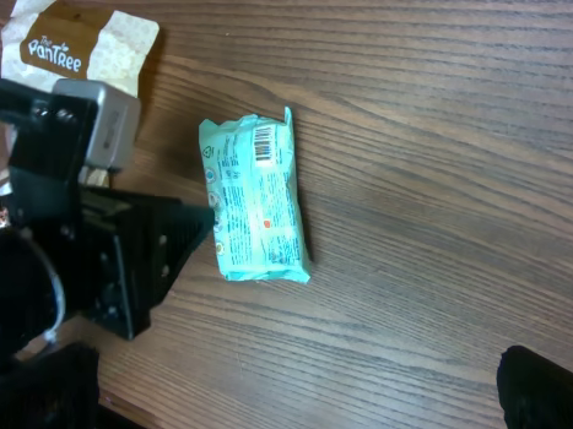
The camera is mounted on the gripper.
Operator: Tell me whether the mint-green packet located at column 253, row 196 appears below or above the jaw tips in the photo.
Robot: Above.
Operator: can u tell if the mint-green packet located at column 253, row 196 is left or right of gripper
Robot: Left.
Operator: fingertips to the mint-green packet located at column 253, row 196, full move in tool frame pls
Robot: Left: 4.2 cm, down: 3.7 cm and forward: 20.5 cm.
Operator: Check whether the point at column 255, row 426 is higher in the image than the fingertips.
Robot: No.
